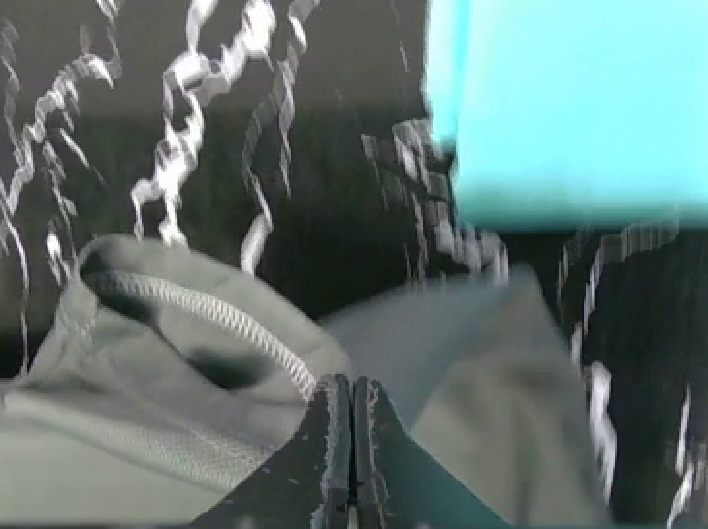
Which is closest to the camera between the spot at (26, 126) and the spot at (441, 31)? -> I'd say the spot at (441, 31).
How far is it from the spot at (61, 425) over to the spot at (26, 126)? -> Around 14.1 cm.
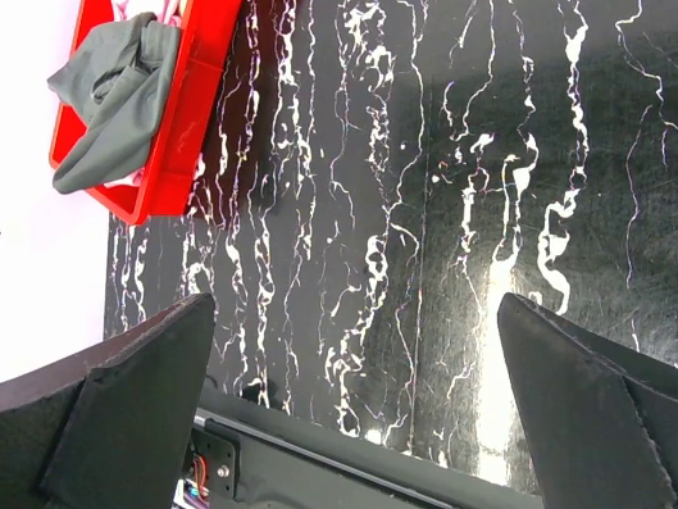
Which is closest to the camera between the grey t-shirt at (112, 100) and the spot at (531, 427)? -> I'd say the spot at (531, 427).
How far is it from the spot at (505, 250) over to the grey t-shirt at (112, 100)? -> Around 46.9 cm.
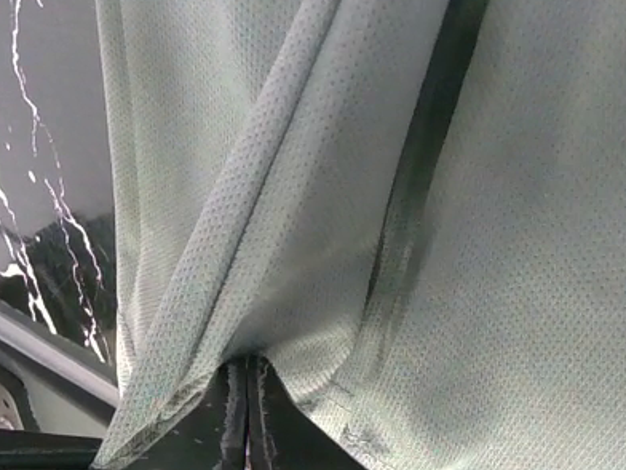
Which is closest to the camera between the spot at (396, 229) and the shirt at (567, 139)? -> I'd say the shirt at (567, 139).
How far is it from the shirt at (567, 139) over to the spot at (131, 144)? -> Around 11.3 cm.
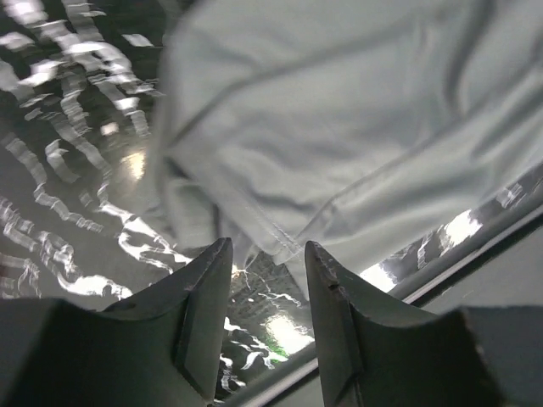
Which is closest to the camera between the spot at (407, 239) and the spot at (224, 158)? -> I'd say the spot at (224, 158).
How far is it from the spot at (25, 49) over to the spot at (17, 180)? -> Around 8.2 cm.
